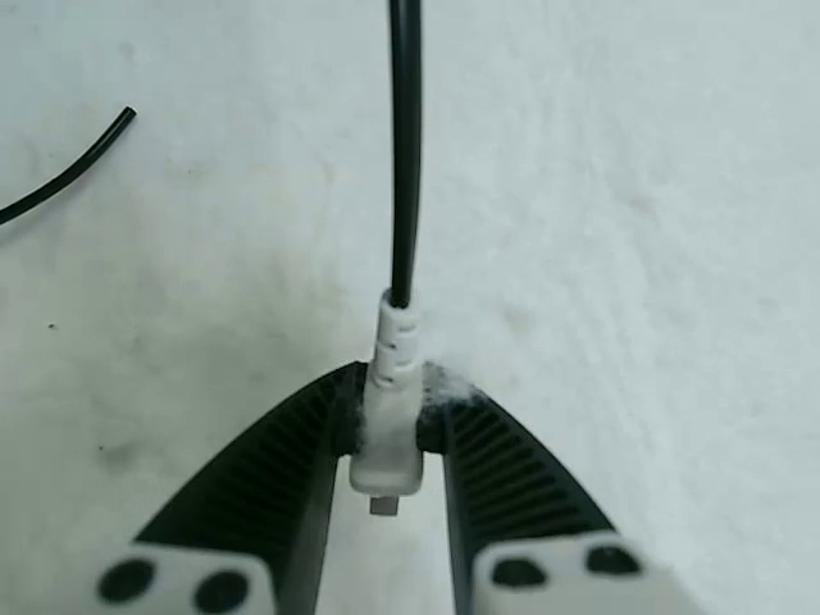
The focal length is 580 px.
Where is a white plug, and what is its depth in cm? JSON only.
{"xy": [388, 461], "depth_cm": 12.6}
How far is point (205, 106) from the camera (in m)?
0.18
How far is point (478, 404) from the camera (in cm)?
12.3
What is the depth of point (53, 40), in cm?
18.8
